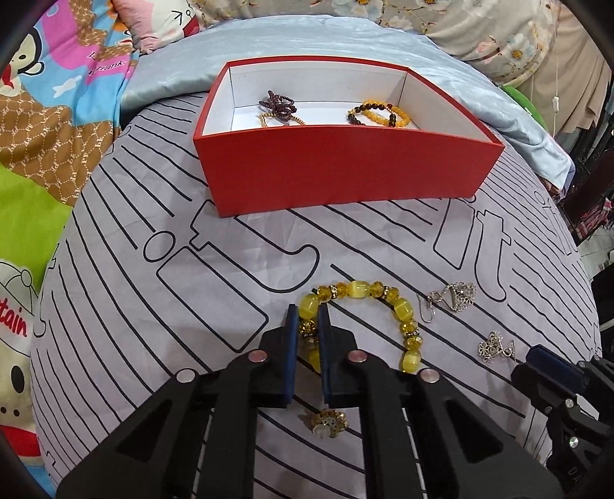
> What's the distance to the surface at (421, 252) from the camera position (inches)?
It's roughly 6.0 inches from the lens.
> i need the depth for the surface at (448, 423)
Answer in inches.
Roughly 1.7 inches.
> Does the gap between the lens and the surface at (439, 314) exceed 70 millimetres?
Yes.
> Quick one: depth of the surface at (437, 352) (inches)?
It's roughly 4.7 inches from the lens.
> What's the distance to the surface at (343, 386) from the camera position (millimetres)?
About 68 millimetres from the camera.
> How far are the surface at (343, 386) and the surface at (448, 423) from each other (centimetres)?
approx 3.7 centimetres
